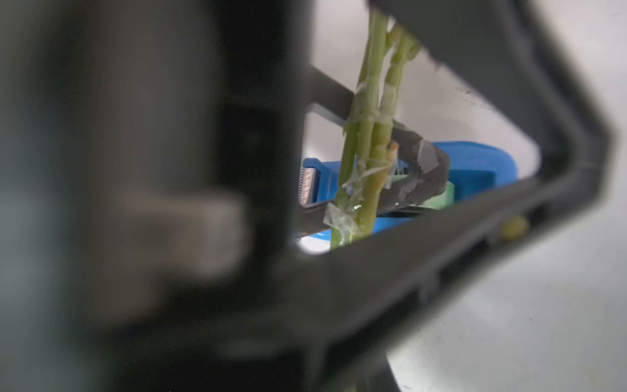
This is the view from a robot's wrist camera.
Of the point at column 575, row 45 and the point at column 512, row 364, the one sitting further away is the point at column 575, row 45.
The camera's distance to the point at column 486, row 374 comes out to 119 mm.
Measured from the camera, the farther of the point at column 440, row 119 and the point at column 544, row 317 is the point at column 440, row 119.
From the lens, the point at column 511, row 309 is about 122 mm away.
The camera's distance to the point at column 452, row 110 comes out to 157 mm.
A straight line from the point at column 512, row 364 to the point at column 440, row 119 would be 143 mm long.
